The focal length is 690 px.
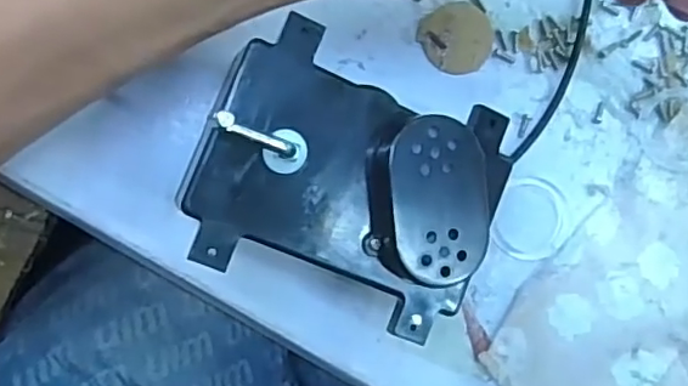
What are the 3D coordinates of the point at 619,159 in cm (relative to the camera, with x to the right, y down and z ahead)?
(11.3, -1.4, 28.0)

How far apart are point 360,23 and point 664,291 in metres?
0.160

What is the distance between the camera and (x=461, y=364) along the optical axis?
10.68 inches

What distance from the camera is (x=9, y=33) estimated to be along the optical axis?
0.196 metres

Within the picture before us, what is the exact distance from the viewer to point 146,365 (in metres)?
0.434

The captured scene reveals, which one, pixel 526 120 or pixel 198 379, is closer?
pixel 526 120

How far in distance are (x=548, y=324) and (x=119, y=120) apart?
0.184m

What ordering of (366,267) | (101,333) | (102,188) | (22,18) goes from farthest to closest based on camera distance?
(101,333) > (102,188) > (366,267) > (22,18)

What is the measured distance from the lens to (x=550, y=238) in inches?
10.83

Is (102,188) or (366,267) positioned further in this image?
(102,188)

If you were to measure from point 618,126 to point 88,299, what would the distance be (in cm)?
33.4

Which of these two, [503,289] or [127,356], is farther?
[127,356]

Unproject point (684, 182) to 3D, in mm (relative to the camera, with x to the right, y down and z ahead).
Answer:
(139, -4, 279)

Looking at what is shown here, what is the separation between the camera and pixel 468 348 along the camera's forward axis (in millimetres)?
271

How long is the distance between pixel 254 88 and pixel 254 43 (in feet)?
0.046

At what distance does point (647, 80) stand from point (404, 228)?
13.8 centimetres

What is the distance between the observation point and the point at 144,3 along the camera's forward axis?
7.78 inches

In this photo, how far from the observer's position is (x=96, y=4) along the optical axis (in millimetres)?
194

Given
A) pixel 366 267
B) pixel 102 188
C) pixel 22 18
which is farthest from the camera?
pixel 102 188

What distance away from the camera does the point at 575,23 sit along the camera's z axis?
27.8 centimetres

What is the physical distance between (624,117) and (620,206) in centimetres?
3.7

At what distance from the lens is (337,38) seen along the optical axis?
26.9 cm

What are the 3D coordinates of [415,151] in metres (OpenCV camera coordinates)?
(0.023, -0.013, 0.217)
